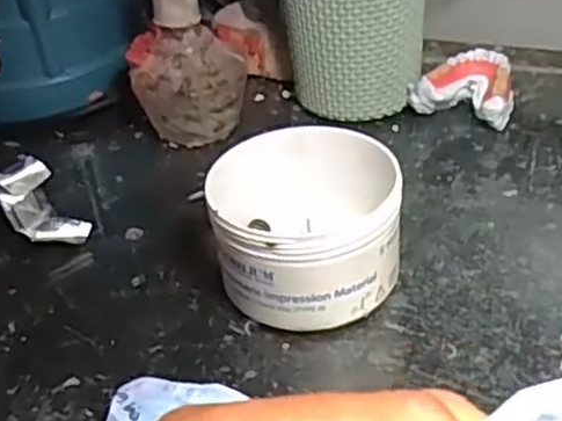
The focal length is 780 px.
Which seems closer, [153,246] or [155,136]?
[153,246]

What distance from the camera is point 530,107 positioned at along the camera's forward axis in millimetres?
520

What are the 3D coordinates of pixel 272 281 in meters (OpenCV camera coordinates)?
(-0.004, 0.032, 0.352)

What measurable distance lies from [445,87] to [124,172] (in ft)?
0.710

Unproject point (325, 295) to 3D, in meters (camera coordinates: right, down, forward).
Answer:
(0.020, 0.038, 0.354)

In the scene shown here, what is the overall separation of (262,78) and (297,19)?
97 mm

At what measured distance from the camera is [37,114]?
0.551 meters

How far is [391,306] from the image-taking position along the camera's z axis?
379 millimetres

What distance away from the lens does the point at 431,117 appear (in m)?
0.526

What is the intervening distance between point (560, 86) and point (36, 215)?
14.15 inches

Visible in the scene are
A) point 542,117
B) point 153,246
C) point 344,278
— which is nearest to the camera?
point 344,278

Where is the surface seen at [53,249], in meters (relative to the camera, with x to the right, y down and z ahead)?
(-0.127, 0.022, 0.442)

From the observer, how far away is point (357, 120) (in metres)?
0.520

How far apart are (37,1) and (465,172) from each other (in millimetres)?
295

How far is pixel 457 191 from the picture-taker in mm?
451

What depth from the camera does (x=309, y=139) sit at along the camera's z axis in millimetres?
408

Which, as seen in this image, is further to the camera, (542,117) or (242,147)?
(542,117)

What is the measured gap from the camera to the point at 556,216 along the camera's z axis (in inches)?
16.73

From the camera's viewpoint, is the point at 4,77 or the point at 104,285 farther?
the point at 4,77

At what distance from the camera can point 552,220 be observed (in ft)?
1.385

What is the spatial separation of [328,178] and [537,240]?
11.6cm

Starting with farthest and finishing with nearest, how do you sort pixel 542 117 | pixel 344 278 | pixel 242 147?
1. pixel 542 117
2. pixel 242 147
3. pixel 344 278

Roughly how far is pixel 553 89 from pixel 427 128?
99mm
